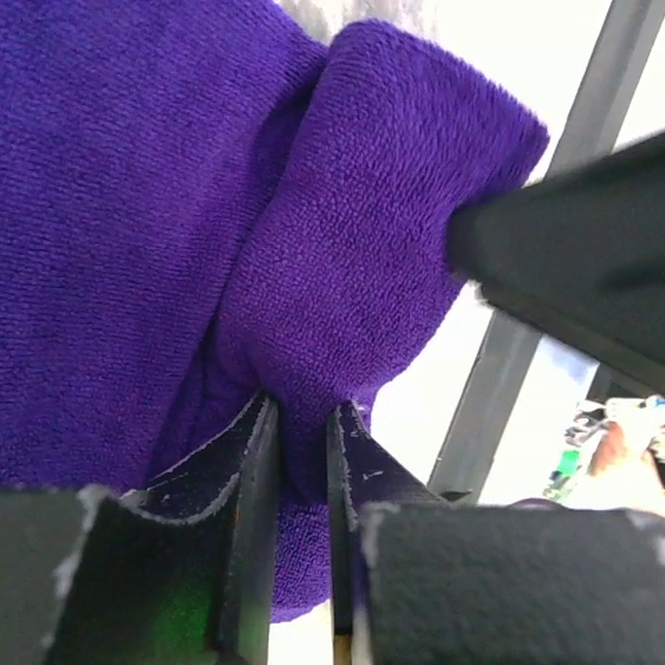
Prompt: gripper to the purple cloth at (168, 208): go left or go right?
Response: left

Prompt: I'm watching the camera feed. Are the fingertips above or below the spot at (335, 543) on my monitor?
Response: above

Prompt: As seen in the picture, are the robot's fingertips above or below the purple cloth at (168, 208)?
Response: below

